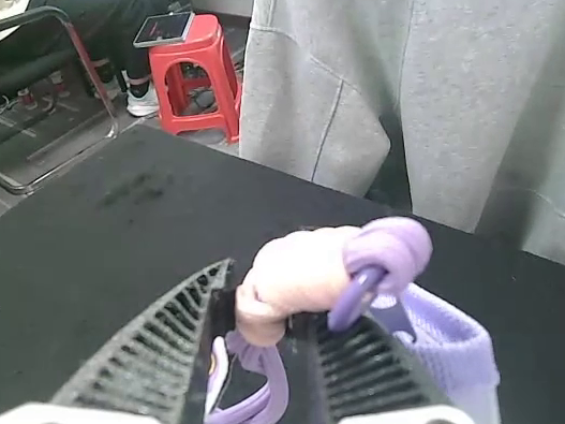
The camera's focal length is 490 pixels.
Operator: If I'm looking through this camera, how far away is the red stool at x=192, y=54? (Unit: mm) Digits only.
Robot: 1734
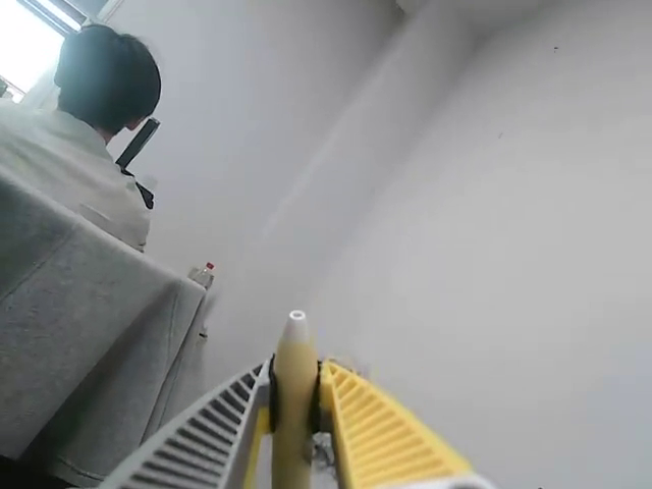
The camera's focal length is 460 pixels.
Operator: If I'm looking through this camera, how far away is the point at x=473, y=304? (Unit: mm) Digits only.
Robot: 1053
